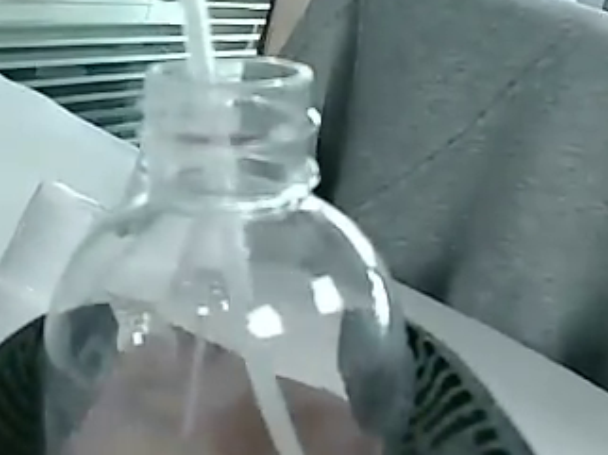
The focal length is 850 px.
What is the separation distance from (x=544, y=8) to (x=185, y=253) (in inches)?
15.40

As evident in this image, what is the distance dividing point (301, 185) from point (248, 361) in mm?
23

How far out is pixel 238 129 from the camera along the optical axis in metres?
0.102

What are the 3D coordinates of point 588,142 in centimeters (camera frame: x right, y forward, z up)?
(14.8, 45.5, 4.5)

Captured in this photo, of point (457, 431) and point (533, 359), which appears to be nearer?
point (457, 431)

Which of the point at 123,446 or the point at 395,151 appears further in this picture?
the point at 395,151

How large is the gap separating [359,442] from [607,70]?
37.4cm

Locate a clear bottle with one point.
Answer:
(216,370)

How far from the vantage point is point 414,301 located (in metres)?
0.528

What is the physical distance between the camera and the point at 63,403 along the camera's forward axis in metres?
0.109

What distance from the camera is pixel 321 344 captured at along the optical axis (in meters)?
0.107

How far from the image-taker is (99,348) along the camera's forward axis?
0.107 m

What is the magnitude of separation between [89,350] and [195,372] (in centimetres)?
1.5

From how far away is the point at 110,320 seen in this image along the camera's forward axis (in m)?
0.107

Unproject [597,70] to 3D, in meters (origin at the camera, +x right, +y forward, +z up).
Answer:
(0.148, 0.440, 0.079)

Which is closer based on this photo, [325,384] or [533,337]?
[325,384]

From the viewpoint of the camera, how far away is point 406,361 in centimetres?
11.6

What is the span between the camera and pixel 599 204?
46.1cm
